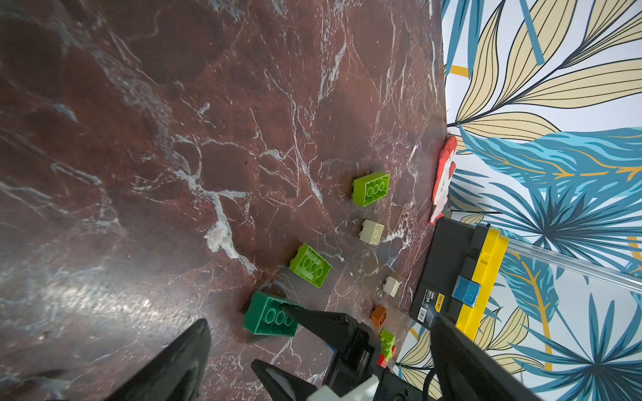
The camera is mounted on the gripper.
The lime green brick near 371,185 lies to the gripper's right.
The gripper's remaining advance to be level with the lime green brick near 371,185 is 0.224 m.
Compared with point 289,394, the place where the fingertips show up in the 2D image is higher.
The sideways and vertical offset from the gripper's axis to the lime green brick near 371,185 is 0.070 m to the right and 0.037 m down.
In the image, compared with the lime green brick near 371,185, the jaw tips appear lower.
